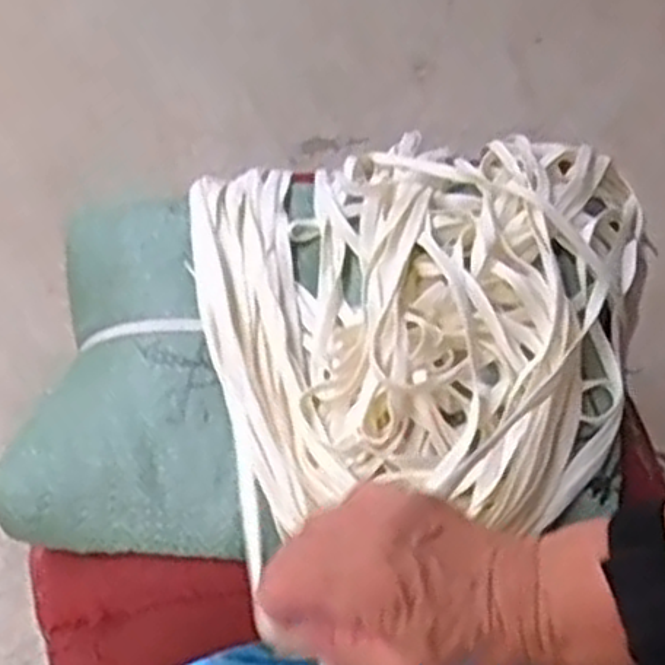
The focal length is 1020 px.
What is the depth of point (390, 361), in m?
0.556
